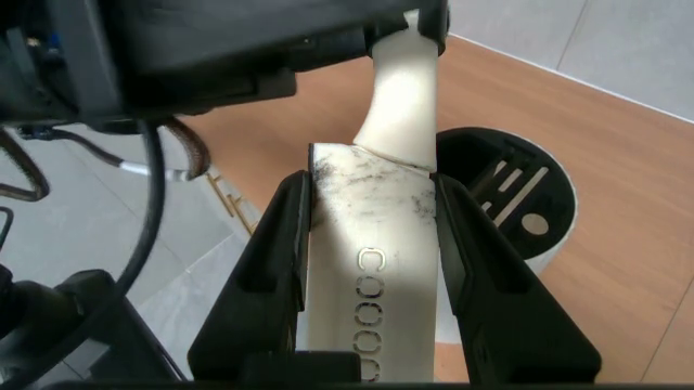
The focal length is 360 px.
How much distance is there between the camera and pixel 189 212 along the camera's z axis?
1.28 metres

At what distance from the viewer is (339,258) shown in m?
0.12

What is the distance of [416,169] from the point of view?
12.3cm

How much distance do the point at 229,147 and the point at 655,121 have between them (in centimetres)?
75.6

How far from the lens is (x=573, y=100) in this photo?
659mm

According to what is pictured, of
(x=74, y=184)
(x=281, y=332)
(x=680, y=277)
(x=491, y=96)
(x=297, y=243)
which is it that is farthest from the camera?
(x=74, y=184)

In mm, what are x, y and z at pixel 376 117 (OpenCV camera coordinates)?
(11, -27, 126)

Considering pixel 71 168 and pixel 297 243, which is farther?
pixel 71 168

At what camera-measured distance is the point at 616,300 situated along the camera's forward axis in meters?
0.42

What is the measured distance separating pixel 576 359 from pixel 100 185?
3.798ft

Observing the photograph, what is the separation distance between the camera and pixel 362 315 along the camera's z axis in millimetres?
116

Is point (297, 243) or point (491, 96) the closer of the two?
point (297, 243)

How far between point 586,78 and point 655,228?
1.112ft

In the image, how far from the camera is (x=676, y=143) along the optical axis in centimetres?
57.2

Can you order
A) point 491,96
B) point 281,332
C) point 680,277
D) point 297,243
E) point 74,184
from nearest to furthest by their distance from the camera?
point 281,332 → point 297,243 → point 680,277 → point 491,96 → point 74,184

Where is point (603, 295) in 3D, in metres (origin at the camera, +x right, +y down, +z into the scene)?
(0.317, 0.126, 0.428)

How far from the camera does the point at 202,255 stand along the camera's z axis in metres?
1.46

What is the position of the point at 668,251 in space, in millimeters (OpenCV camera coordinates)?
(424, 78, 457)

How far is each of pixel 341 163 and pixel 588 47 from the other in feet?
2.41

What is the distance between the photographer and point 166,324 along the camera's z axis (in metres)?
1.34

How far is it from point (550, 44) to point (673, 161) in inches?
11.89

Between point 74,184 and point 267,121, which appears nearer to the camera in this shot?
point 267,121

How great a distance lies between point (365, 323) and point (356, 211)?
0.04m
